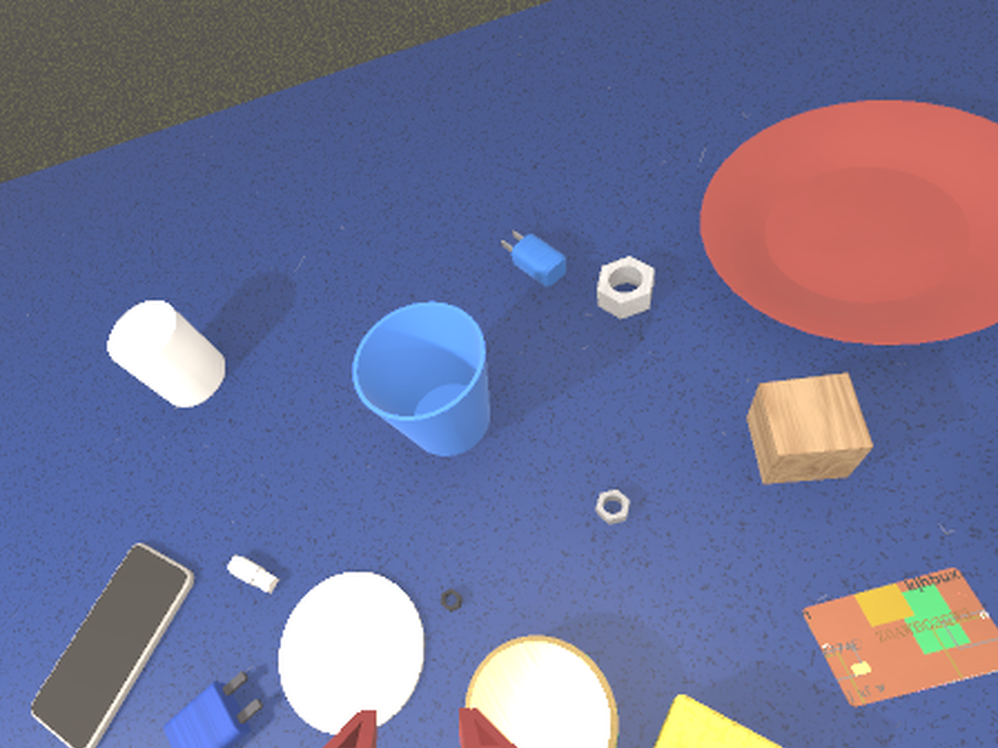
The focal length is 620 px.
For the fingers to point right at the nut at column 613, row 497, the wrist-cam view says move up.
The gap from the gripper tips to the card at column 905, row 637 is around 33.6 centimeters.
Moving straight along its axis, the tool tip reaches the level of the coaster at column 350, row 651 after 28.3 centimeters.
